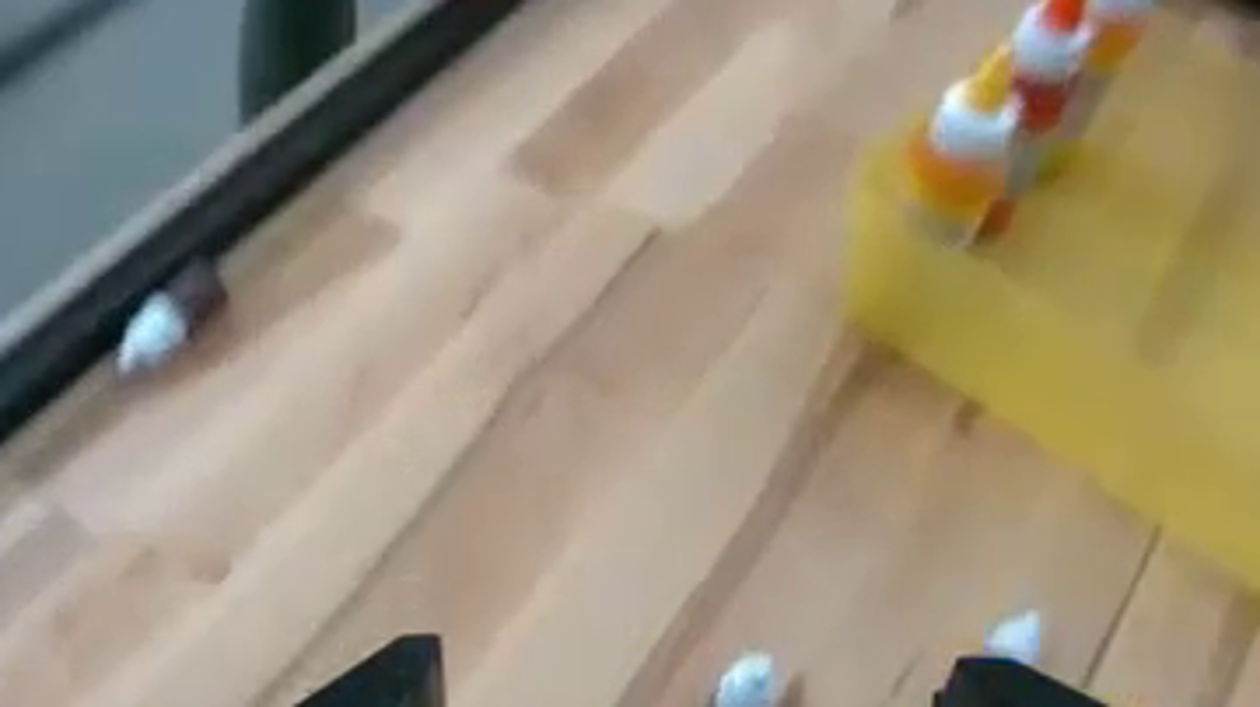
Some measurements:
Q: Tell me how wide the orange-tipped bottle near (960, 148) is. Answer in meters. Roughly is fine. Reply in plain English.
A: The orange-tipped bottle near (960, 148) is roughly 0.03 metres across.
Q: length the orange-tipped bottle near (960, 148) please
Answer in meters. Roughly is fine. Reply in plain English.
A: The physical length of the orange-tipped bottle near (960, 148) comes to roughly 0.06 metres.
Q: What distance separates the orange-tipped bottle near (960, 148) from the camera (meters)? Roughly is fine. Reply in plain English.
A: Looking through the camera, the orange-tipped bottle near (960, 148) is about 0.39 metres away.
